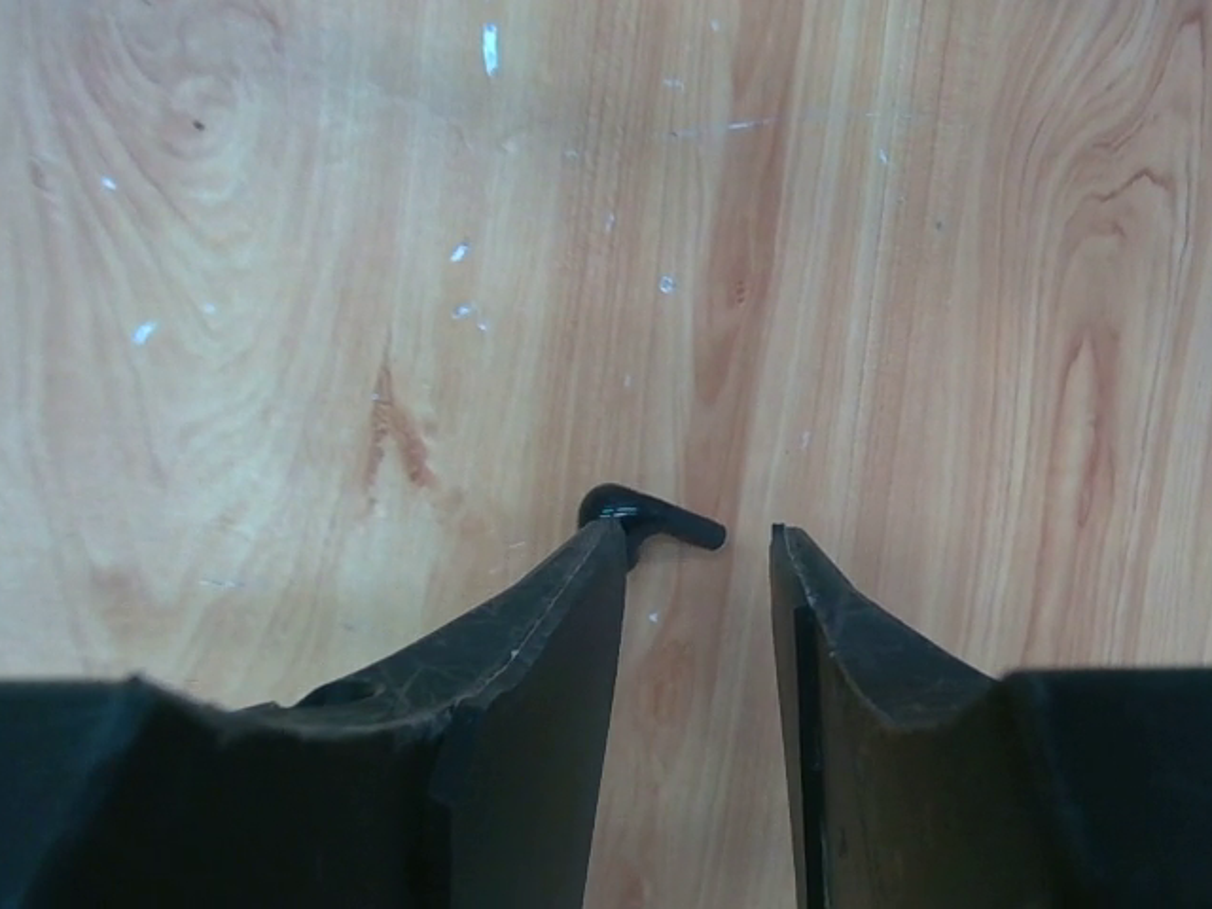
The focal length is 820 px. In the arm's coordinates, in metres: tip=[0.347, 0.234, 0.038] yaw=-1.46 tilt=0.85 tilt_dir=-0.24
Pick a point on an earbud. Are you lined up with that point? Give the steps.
Earbud: at (648, 517)
Spot straight below the gripper: (663, 527)
Gap right in the image ≈ -0.003 m
Gap up in the image ≈ 0.002 m
Image right, in the arm's axes = (cos(yaw), sin(yaw)) = (cos(-1.46), sin(-1.46)) = (0.111, -0.994)
Image up, in the arm's axes = (-sin(yaw), cos(yaw)) = (0.994, 0.111)
Move = gap right × image right + gap up × image up = -0.003 × (0.111, -0.994) + 0.002 × (0.994, 0.111) = (0.002, 0.003) m
New position = tip + move = (0.347, 0.234) + (0.002, 0.003) = (0.349, 0.237) m
Length of the move = √(0.002² + 0.003²) = 0.004 m
Lined up (within 0.02 m)? 0.004 < 0.02, so yes
